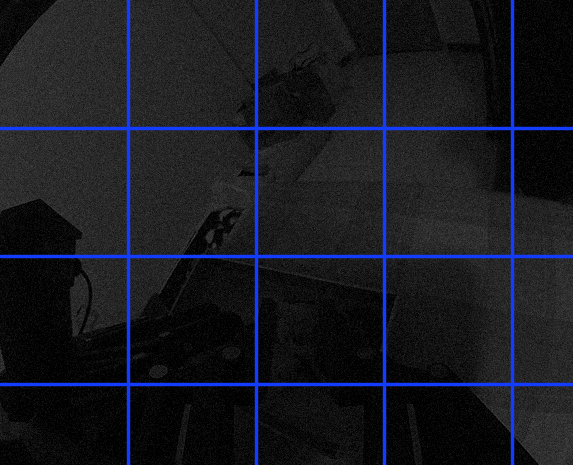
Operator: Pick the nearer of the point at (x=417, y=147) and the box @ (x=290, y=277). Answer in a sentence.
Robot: The box @ (x=290, y=277) is closest.
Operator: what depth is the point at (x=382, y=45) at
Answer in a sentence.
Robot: I'd say 1607 mm.
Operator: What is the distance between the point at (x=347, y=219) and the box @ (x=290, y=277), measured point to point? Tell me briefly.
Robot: Estimated: 109 mm.
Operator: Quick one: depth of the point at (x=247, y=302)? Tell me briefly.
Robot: Estimated at 242 mm.
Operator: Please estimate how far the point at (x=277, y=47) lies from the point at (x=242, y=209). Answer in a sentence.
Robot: I get 1096 mm.
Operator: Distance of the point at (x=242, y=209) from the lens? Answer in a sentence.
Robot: I'd say 1045 mm.
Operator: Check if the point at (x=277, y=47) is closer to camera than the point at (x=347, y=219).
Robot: Nope
